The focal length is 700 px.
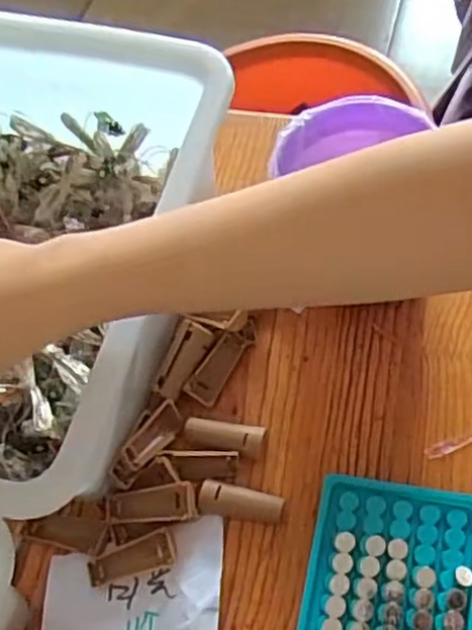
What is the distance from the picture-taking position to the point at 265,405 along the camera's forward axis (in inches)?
17.57

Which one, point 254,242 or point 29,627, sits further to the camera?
point 29,627

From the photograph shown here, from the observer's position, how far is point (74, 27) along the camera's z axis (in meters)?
0.451

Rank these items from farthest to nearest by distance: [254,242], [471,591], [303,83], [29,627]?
[303,83]
[29,627]
[471,591]
[254,242]

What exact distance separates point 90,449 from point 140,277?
0.097m

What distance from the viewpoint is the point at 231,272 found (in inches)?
11.94

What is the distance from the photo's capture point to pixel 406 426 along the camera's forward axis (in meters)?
0.426

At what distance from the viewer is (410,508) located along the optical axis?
1.271 feet

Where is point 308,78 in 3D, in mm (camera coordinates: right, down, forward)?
(89, -276, 838)

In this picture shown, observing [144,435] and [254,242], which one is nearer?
[254,242]

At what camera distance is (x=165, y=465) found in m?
0.419

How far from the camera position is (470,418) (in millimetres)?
422

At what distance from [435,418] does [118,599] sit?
21.6 centimetres

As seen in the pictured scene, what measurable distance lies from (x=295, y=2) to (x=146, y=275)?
1345 millimetres

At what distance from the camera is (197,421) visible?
44.1cm

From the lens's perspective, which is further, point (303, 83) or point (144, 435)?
point (303, 83)

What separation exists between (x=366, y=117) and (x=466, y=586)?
28.4cm

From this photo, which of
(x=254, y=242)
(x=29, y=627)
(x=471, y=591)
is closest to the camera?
(x=254, y=242)

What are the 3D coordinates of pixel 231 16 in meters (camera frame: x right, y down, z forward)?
(0.001, -0.626, 1.543)

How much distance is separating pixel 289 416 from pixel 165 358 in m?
0.086

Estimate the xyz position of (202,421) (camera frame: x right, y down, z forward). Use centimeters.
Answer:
(-1.9, 6.7, 44.1)

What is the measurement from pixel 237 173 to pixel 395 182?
0.879 feet

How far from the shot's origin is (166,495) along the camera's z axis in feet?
1.370
